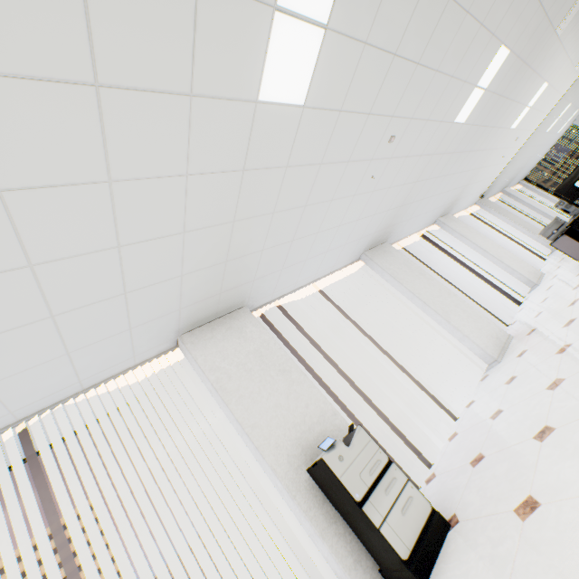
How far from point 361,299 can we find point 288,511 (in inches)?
171

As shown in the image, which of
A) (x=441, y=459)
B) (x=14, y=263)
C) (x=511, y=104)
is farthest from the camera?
(x=511, y=104)

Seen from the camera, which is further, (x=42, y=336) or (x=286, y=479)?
(x=286, y=479)

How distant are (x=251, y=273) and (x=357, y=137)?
6.34ft

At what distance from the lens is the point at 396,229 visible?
21.1ft

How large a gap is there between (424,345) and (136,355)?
16.4ft

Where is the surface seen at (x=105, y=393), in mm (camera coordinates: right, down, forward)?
(-2030, 1152, 3191)

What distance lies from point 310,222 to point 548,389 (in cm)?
304

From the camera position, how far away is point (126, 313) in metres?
2.58

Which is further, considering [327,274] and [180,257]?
[327,274]

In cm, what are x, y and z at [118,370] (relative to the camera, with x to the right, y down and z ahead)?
(-181, 86, 307)

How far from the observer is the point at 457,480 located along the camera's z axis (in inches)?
112

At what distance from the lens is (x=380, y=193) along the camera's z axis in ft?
14.8

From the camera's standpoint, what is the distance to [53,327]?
2.17 meters

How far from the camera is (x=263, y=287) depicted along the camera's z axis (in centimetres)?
401

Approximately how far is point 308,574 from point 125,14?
460 centimetres

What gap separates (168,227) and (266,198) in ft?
3.23

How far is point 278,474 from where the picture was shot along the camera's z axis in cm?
272

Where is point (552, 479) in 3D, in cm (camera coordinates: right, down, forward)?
(172, 125, 189)

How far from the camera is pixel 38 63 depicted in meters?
1.23

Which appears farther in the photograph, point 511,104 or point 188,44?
point 511,104

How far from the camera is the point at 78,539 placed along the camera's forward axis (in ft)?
251

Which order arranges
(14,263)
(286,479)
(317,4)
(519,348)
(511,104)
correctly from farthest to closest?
(511,104) > (519,348) > (286,479) > (317,4) > (14,263)
